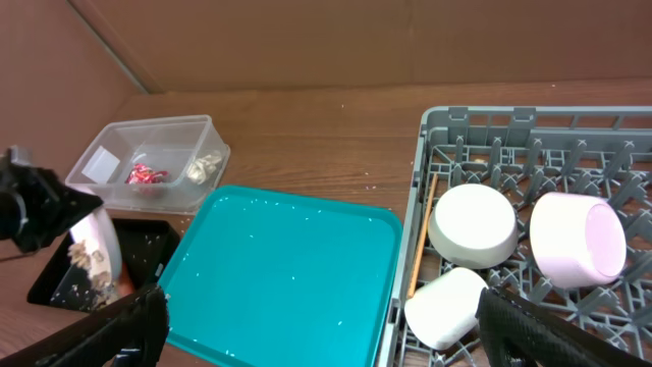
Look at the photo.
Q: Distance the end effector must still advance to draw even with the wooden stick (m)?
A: I'd say 0.277 metres.
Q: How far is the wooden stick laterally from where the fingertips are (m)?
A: From here, 0.120 metres right.
